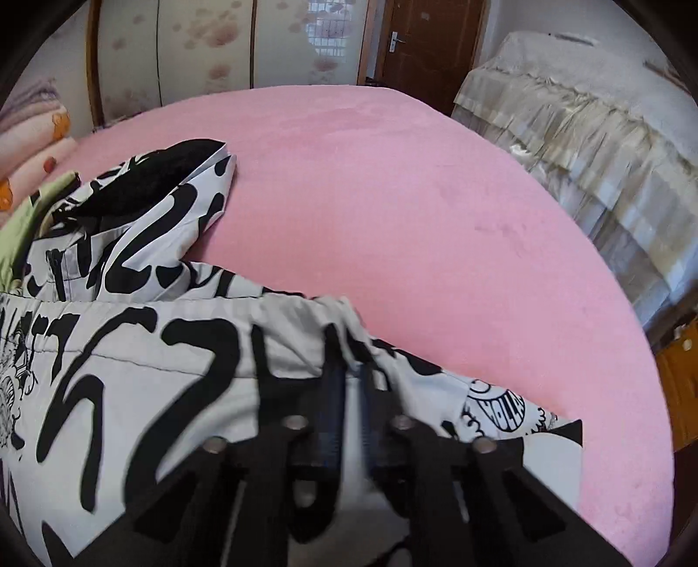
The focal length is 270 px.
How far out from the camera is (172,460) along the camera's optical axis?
0.247 feet

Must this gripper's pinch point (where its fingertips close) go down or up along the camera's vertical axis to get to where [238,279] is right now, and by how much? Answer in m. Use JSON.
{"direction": "up", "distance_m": 0.048}

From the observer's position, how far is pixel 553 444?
0.086m

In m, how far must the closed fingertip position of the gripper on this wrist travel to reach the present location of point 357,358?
0.016

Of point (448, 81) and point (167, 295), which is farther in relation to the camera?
point (448, 81)

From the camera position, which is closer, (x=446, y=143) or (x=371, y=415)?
(x=371, y=415)

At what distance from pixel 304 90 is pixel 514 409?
1035 millimetres

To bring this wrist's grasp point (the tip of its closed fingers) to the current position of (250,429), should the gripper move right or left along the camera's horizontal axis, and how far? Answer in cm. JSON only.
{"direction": "left", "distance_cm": 4.3}

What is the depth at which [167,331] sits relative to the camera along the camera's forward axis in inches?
4.69

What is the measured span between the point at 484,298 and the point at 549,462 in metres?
0.117

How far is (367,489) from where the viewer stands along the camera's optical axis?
7.5 centimetres

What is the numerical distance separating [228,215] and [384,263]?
13.7cm

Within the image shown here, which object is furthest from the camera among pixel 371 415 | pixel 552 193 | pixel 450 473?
pixel 552 193

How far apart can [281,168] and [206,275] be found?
7.06 inches

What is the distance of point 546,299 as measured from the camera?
0.174 m

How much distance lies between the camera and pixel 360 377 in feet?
0.356

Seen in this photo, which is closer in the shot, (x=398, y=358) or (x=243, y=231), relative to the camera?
(x=398, y=358)

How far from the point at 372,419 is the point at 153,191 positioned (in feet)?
0.834

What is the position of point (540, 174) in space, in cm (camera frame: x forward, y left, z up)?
(69.1, -67.6, 44.7)

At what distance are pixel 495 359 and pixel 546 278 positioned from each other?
4.54 inches

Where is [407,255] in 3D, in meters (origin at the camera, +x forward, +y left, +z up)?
(0.188, -0.041, 0.032)

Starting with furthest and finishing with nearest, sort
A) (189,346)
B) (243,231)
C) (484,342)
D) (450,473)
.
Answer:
(243,231), (484,342), (189,346), (450,473)

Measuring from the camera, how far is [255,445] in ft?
0.216

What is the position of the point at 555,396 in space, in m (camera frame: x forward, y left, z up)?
(0.124, -0.130, -0.061)

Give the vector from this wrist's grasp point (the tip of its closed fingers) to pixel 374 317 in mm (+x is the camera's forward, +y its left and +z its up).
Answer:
(22, -13, 27)

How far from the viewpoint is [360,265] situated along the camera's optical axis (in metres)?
0.177

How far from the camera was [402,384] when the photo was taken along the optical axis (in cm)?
11.0
